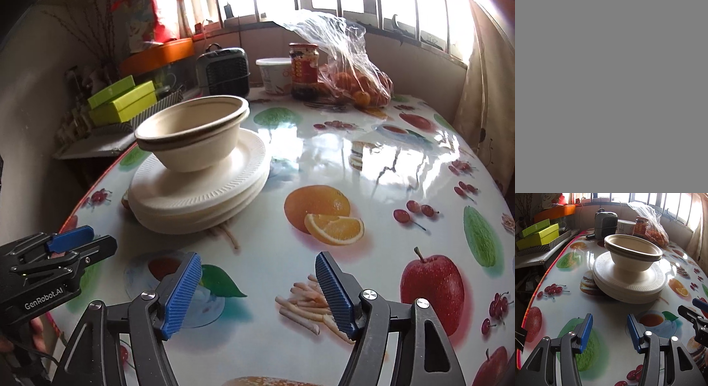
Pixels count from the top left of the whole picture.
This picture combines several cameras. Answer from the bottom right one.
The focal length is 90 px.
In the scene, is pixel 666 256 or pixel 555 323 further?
pixel 666 256

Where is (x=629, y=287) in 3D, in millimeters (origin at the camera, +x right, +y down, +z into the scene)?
(31, -3, 156)

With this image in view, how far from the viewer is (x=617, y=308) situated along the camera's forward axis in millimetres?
163

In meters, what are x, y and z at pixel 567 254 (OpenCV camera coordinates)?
(-0.149, -0.122, 0.272)

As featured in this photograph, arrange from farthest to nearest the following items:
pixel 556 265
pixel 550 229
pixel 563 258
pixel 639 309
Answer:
pixel 550 229, pixel 563 258, pixel 556 265, pixel 639 309

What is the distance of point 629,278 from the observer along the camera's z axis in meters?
0.19

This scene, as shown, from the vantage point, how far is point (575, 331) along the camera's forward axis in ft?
0.25

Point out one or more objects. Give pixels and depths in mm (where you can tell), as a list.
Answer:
- binder clip (518, 335)
- plates (628, 285): 167 mm
- red-labelled jar (641, 227): 359 mm
- white tub (625, 228): 401 mm
- desk (621, 343): 124 mm
- grey heater (605, 224): 311 mm

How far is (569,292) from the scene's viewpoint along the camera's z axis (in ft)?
0.58

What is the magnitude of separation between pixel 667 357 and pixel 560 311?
0.579 feet

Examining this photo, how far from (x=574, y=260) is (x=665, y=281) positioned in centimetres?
25.0

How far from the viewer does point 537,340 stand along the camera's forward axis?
0.10 meters

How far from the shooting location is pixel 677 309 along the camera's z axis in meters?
0.17

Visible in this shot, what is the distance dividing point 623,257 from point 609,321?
0.363ft

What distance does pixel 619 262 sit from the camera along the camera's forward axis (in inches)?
6.88

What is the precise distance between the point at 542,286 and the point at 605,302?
6.42 inches

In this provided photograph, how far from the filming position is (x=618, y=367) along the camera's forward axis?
0.10 metres

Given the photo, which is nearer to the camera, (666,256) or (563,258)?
(563,258)
